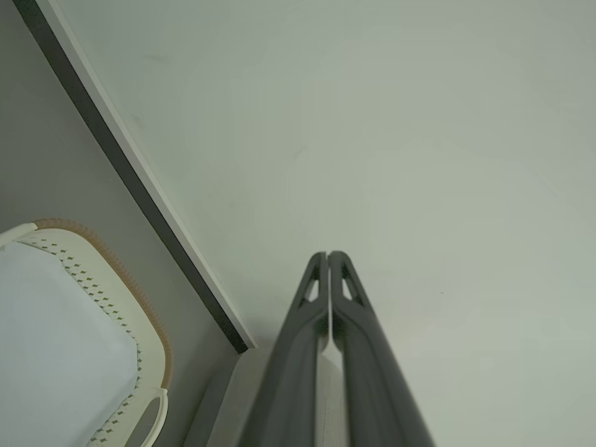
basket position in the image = (128,329)
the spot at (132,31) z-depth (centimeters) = 51
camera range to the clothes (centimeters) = No clothes visible.
